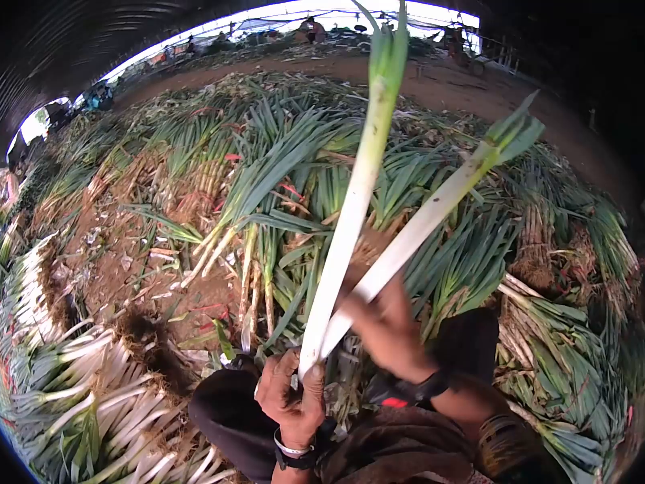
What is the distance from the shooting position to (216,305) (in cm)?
99.8

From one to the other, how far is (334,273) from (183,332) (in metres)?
1.022

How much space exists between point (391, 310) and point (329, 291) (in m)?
0.058

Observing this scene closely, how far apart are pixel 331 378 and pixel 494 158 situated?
0.701 m

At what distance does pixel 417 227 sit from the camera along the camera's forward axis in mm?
212

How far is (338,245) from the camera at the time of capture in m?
0.194

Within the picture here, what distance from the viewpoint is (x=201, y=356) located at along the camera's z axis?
2.773 feet

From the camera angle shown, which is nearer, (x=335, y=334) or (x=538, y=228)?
(x=335, y=334)

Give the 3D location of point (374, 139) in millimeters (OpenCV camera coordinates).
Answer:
(39, -77, 174)

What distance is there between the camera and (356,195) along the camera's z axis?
18.0 cm

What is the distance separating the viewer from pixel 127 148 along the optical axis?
6.980ft

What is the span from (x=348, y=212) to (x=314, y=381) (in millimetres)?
163

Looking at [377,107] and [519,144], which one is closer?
[377,107]

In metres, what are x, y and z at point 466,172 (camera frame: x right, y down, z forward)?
(0.143, -0.069, 0.211)

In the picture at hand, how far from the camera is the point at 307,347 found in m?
0.217

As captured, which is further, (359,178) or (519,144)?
(519,144)

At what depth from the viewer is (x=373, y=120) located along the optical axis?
17.4 cm

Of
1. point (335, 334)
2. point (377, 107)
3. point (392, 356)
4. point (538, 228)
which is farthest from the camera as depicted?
point (538, 228)

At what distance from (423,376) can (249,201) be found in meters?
0.840

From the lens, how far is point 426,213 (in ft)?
0.694

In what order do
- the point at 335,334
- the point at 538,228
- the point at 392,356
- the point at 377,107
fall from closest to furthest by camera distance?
the point at 377,107, the point at 392,356, the point at 335,334, the point at 538,228

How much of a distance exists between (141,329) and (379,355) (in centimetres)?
118.8

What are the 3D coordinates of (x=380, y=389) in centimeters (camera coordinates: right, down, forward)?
(6.3, 16.5, 23.5)
